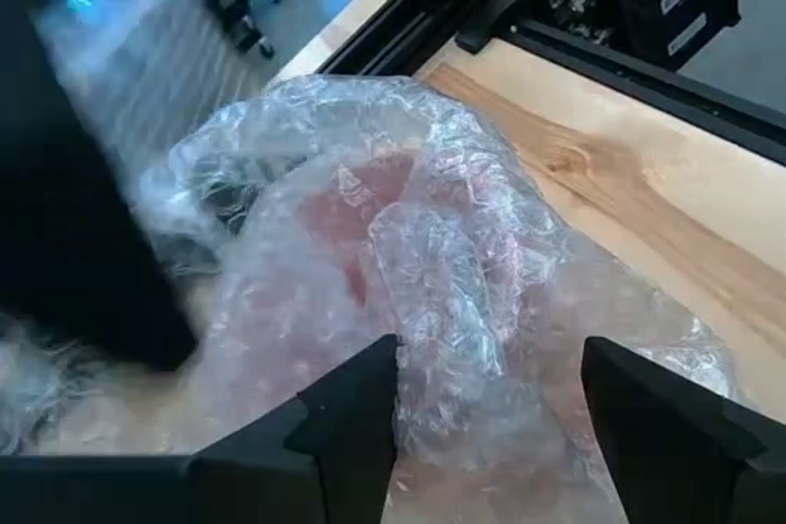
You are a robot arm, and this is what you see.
**Question:** Is the bubble wrap at [349, 214] leftward or rightward of the gripper?
**Answer:** left

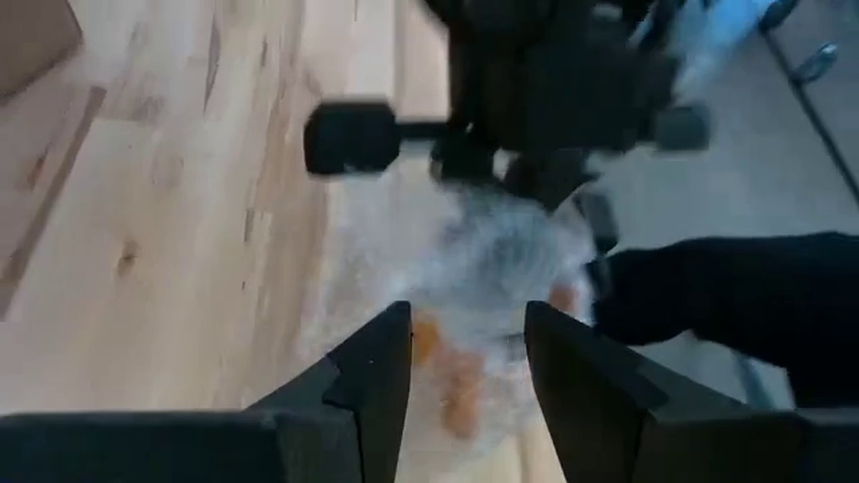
**Question:** Is the box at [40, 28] leftward or rightward of the gripper?
**Answer:** left

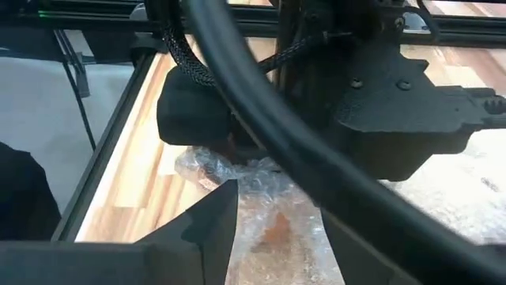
**Question:** Is the bubble wrap at [281, 256] leftward or rightward of the gripper?
**Answer:** right

